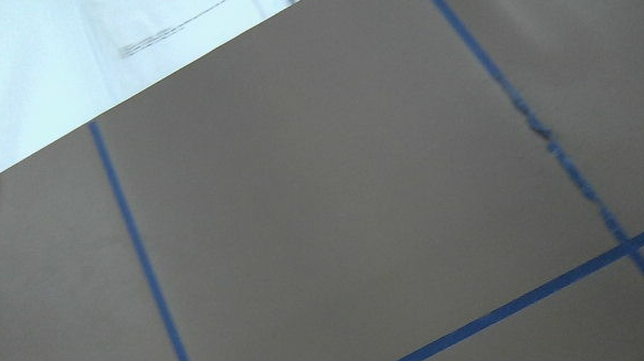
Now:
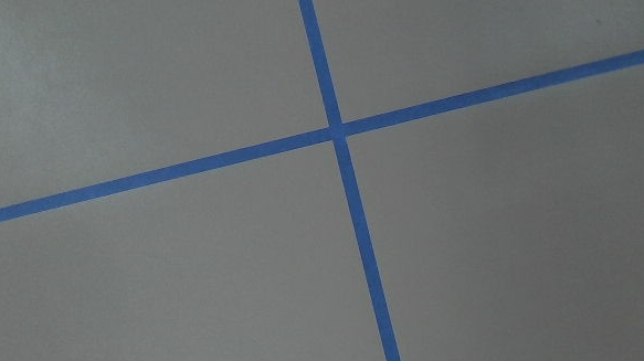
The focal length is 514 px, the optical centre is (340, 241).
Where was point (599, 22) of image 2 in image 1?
[406, 319]
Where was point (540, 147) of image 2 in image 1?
out of view
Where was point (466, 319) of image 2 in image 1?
out of view
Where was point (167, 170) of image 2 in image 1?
out of view
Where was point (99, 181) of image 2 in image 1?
out of view
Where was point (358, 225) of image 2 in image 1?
out of view
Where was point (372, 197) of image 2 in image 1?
out of view
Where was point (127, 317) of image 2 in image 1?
out of view
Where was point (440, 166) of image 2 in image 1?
out of view
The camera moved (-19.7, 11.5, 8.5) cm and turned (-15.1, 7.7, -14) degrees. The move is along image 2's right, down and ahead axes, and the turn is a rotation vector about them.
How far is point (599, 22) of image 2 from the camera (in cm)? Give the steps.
Same point in image 1: (406, 319)
Lens distortion: small
With the camera's turn undone = (406, 319) rotated by (15.1, -7.7, 14) degrees = (333, 189)
Disparity in x = 333 - 599 = -266 px
Pixels from centre = 333 - 340 = -7 px
Depth = (focal length · move right - pixels from centre · move ahead) / disparity = (514 · (-19.7) - (-7) · 8.5) / (-266) = (-10125.8 - (-59.5)) / (-266) = -10066.3 / (-266) = 37.8 cm
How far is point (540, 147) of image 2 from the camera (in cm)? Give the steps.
Same point in image 1: out of view, so can't triangulate
Estimated depth ≈ 37.5 cm
